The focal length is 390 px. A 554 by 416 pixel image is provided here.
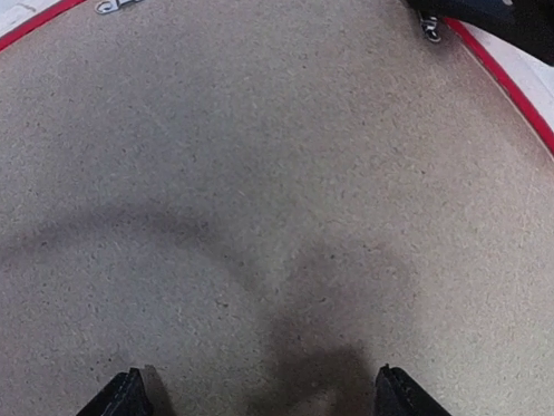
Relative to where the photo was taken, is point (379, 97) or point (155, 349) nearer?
point (155, 349)

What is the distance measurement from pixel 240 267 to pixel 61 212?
0.057m

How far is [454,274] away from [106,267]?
9.9 cm

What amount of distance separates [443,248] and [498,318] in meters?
0.029

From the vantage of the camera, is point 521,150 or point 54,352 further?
point 521,150

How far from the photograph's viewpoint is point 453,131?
123mm

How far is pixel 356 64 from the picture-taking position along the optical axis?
12.8cm

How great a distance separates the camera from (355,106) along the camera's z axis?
0.402 feet

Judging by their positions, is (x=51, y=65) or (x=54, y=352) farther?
(x=51, y=65)

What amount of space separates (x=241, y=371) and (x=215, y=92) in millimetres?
84

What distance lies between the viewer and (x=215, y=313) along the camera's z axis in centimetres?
10.1

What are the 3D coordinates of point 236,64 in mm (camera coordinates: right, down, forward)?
(-13, -48, 125)

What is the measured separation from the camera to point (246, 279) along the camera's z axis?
10.5 cm

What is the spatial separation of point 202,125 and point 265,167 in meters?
0.024

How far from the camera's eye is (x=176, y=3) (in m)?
0.130

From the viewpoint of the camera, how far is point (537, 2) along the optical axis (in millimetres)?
79

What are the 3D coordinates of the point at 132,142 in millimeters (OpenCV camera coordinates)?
(-44, -20, 114)

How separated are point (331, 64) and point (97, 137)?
0.081m

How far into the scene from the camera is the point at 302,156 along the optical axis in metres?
0.116

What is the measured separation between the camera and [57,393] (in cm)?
9.0

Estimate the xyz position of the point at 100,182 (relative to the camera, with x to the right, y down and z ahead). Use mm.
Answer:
(-53, -8, 110)
